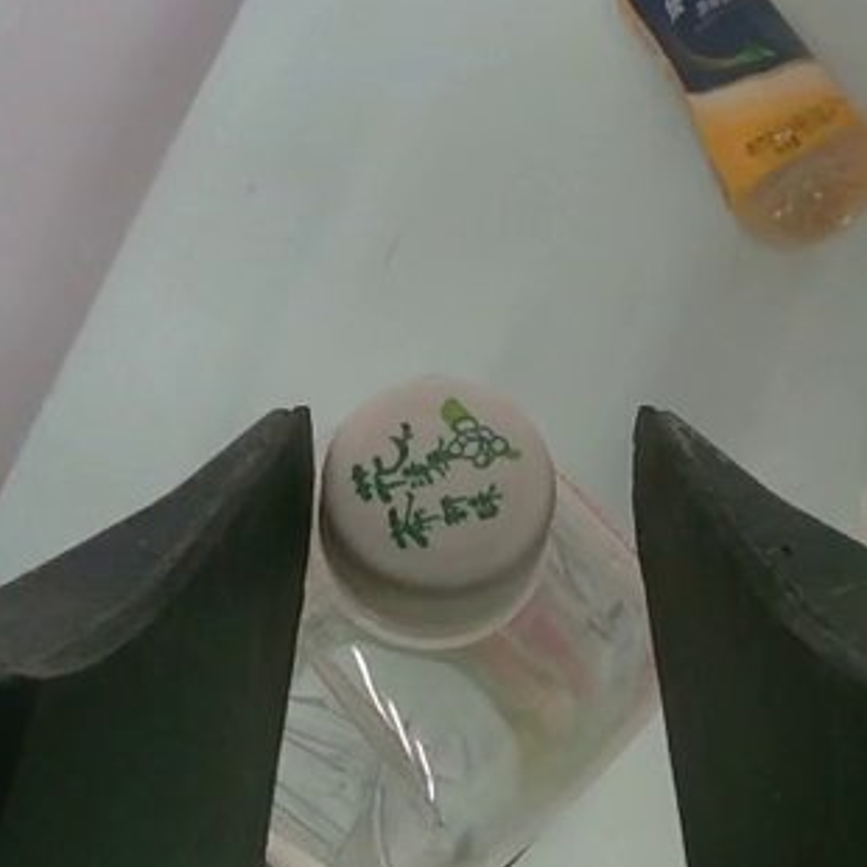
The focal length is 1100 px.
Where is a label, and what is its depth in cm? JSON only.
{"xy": [700, 4], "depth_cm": 49.5}
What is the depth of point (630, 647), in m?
0.18
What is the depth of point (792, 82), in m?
0.45
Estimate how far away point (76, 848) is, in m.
0.07
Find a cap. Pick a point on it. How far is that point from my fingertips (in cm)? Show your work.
Where the fingertips would meet: pixel (470, 435), depth ≈ 14.9 cm
Cap: pixel (440, 474), depth ≈ 13.6 cm
Forward = object depth - fingertip depth = 13.6 - 14.9 = -1.3 cm
Right of the fingertips ≈ -0.4 cm
Down from the fingertips ≈ 0.3 cm
Distance = √(forward² + right² + down²) = √((-1.3)² + (-0.4)² + 0.3²) = 1.4 cm
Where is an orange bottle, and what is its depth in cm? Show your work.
Pixel: (792, 152)
Edge pixels: (683, 96), (796, 34)
Apparent size = √((796 - 683)² + (96 - 34)²) = 129 px
Actual size ≈ 5.4 cm
Distance = focal length · actual size / apparent size = 1100 · 5.4 / 129 = 46.0 cm
